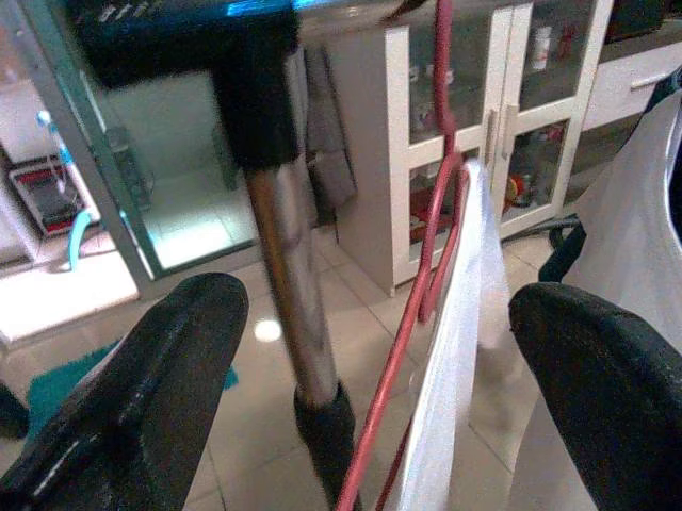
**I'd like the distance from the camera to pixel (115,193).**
117.9 centimetres.

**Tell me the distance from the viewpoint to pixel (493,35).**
98.0 centimetres.

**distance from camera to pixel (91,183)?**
111.4 centimetres.

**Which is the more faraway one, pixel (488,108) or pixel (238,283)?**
Pixel (488,108).

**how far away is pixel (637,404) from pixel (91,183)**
127.5 centimetres.

